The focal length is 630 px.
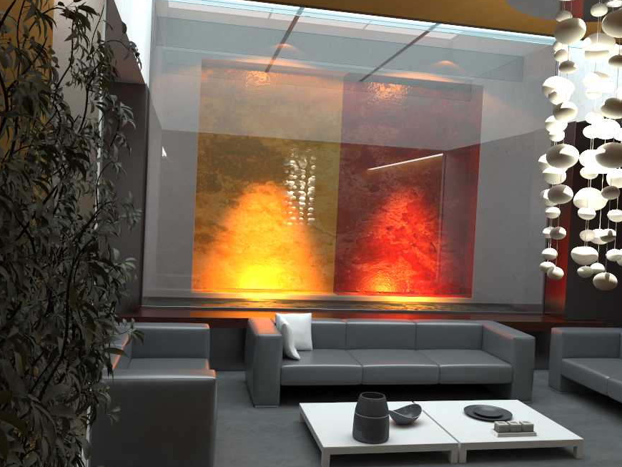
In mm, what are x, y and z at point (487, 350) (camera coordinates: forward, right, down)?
(6615, 1858, 1231)

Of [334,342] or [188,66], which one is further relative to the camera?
[188,66]

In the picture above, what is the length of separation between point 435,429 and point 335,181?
11.4 feet

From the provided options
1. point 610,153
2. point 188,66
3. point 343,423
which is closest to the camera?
point 610,153

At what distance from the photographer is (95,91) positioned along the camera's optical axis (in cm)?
307

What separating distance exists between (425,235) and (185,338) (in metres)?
3.34

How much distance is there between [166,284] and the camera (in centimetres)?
720

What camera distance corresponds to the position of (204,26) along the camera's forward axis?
716 cm

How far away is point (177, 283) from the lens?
7.22m

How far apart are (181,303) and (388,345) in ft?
7.85

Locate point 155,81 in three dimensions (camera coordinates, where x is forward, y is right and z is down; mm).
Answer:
(7083, -1726, -1691)

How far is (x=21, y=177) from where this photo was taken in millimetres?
1761

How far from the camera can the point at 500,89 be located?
25.7ft

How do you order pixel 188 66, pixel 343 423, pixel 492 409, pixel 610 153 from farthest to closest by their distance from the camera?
pixel 188 66 > pixel 492 409 > pixel 343 423 > pixel 610 153

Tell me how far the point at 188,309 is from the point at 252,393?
1843mm

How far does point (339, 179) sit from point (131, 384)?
13.5 ft

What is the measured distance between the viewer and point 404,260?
7.71 metres

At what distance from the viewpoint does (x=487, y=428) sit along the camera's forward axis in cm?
492

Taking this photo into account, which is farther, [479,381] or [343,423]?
[479,381]

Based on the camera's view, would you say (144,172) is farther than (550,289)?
No

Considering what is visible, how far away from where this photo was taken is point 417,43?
25.0 feet

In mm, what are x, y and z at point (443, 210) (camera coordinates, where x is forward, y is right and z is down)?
(7774, 1635, -282)

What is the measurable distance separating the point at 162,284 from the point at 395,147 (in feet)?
10.4
